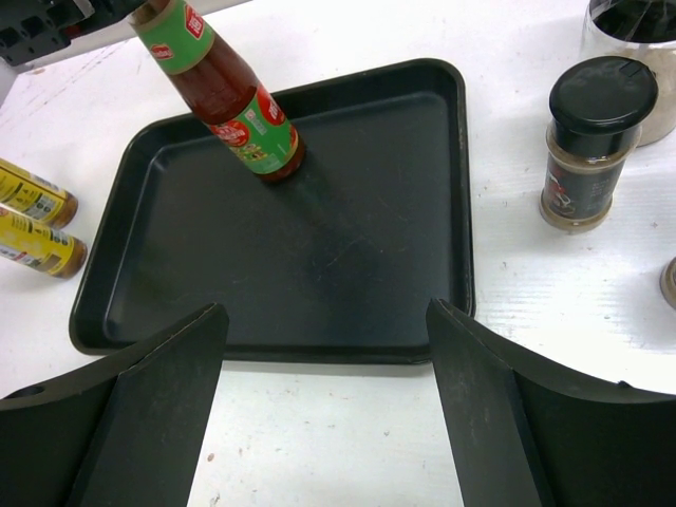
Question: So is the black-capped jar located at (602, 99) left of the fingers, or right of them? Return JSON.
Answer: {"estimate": "right"}

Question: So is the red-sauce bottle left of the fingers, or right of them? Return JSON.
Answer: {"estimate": "left"}

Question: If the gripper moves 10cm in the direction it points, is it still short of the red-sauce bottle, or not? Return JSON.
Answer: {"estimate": true}

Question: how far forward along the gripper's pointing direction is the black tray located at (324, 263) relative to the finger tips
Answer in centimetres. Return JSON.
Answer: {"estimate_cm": 12.0}

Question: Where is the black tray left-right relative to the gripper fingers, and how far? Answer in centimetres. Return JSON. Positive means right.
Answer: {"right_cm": -0.6}

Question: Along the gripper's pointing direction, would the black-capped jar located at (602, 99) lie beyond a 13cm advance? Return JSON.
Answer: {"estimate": false}

